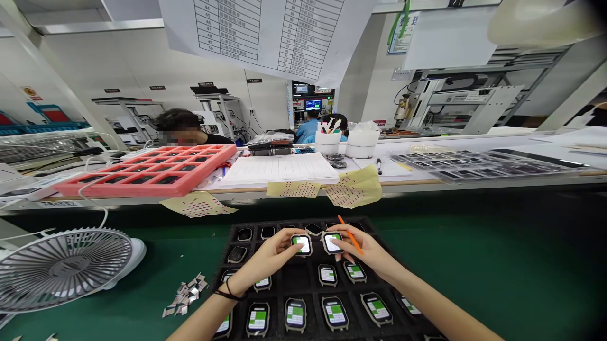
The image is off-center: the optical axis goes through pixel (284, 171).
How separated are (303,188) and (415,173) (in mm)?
289

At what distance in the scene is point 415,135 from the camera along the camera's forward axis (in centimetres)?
103.1

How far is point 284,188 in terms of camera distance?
1.156 feet

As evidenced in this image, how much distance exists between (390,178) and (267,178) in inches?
11.75

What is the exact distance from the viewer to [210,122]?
7.388 feet

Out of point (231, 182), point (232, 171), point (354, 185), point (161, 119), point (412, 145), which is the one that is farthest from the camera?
point (161, 119)

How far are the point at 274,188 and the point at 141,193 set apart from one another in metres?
0.297

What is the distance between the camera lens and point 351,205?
0.408 m

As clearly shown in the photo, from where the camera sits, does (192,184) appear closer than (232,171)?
Yes

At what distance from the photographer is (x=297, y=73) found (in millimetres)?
199

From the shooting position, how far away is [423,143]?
612 mm

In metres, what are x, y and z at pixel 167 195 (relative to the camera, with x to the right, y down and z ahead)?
(-0.258, 0.071, 0.334)

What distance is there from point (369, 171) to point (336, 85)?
209 mm

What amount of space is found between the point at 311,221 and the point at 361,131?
0.406 meters

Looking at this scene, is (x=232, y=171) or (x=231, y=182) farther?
(x=232, y=171)

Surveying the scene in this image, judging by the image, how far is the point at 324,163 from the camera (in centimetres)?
45.2

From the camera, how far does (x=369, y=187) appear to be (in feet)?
1.145

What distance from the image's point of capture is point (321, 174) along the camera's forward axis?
38.7 centimetres

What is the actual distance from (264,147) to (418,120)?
1480 mm

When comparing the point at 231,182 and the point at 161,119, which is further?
the point at 161,119

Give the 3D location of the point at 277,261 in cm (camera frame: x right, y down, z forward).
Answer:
(-1.1, 19.4, 24.6)

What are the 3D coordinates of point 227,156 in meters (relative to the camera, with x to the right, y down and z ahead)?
(-0.206, -0.074, 0.549)

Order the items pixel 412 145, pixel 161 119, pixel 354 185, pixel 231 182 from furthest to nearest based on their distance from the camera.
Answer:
pixel 161 119 > pixel 412 145 > pixel 231 182 > pixel 354 185
